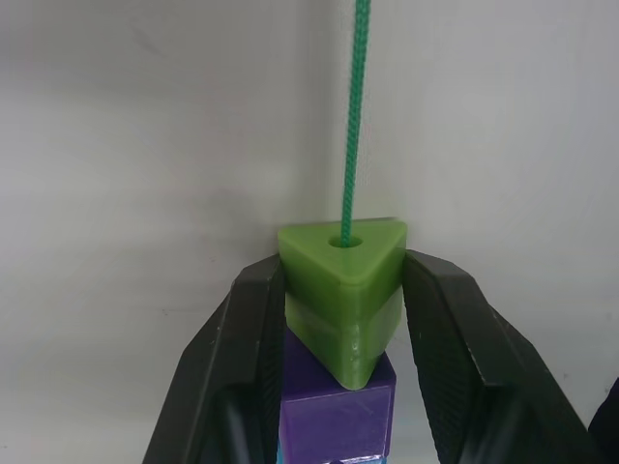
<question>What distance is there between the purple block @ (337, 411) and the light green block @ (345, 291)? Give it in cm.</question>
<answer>3.8cm</answer>
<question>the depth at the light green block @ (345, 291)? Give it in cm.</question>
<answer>7.7cm</answer>
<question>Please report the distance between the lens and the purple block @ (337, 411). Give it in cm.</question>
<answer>9.6cm</answer>
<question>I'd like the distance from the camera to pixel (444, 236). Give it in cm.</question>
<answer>10.3cm</answer>
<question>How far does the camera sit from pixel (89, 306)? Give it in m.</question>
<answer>0.104m</answer>
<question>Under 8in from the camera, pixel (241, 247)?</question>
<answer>Yep</answer>
